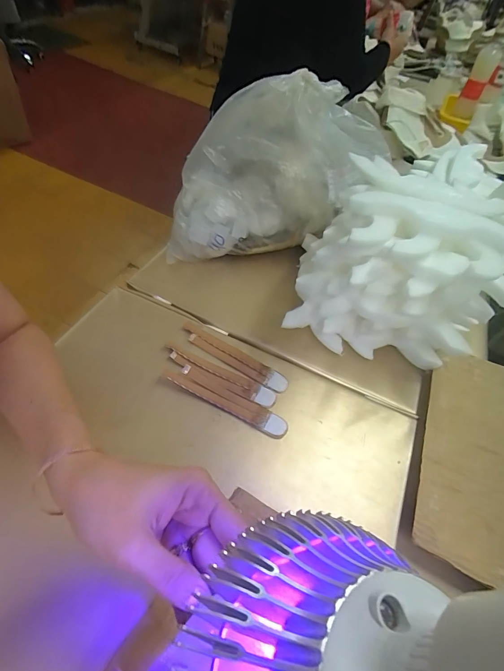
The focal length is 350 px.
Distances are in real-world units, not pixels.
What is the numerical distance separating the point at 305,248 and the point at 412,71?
43.68 inches

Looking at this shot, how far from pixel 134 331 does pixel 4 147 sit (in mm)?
1973

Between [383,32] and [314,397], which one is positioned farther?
[383,32]

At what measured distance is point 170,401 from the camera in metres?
0.405

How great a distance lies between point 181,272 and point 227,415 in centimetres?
25.0

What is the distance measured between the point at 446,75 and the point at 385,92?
89.1 centimetres

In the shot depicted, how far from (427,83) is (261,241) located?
1135 mm

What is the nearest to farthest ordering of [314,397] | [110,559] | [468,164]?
[110,559]
[314,397]
[468,164]

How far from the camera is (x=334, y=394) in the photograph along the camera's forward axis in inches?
17.48

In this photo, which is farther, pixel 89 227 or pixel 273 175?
pixel 89 227

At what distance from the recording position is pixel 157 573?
7.31 inches

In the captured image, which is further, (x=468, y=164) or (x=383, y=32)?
(x=383, y=32)

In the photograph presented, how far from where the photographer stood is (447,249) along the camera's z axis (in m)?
0.405

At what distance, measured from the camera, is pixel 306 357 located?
0.475m

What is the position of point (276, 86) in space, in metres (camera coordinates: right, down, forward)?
(0.030, -0.304, 0.425)

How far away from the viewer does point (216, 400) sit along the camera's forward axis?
405 millimetres

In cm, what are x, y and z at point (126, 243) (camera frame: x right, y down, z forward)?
(-56.0, -41.0, 155.9)

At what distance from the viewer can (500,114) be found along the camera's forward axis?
0.858 metres

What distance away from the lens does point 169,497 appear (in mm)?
207

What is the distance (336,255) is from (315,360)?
14.1cm

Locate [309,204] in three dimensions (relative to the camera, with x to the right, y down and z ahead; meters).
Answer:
(0.085, -0.192, 0.512)

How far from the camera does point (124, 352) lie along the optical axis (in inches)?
16.76

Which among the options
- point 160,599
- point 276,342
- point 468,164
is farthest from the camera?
point 468,164
